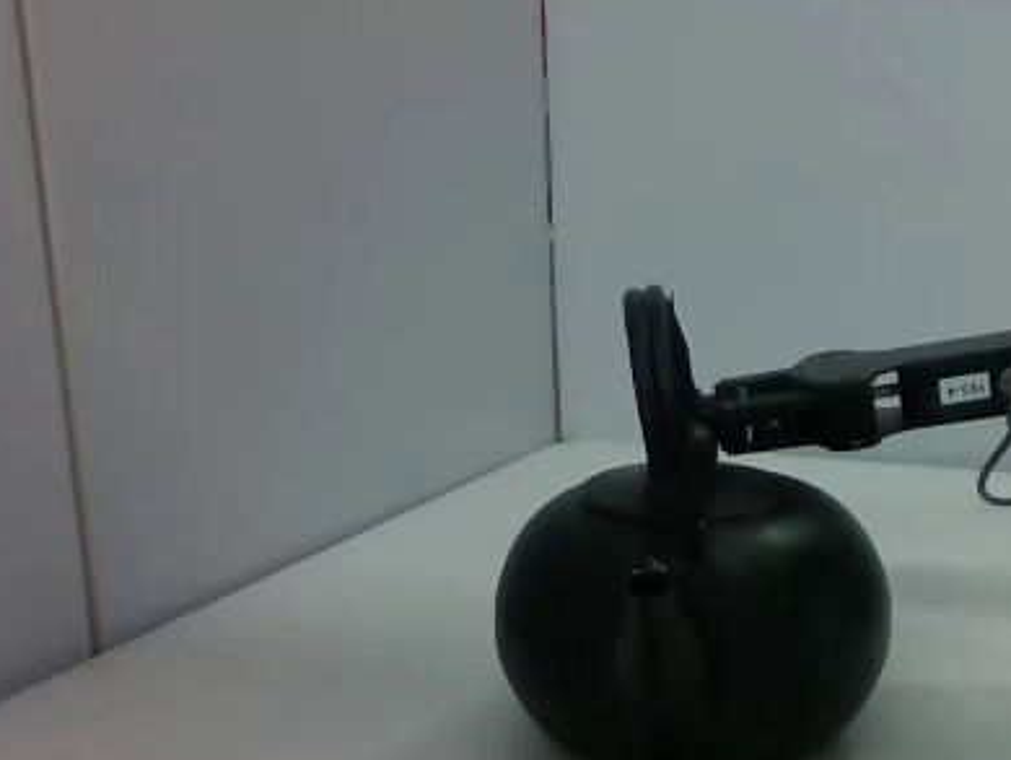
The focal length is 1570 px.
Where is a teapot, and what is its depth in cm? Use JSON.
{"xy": [693, 603], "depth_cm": 47.4}
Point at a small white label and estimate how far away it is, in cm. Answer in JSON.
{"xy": [957, 387], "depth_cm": 52.2}
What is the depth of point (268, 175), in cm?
71.6
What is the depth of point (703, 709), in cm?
48.0
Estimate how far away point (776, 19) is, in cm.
87.3
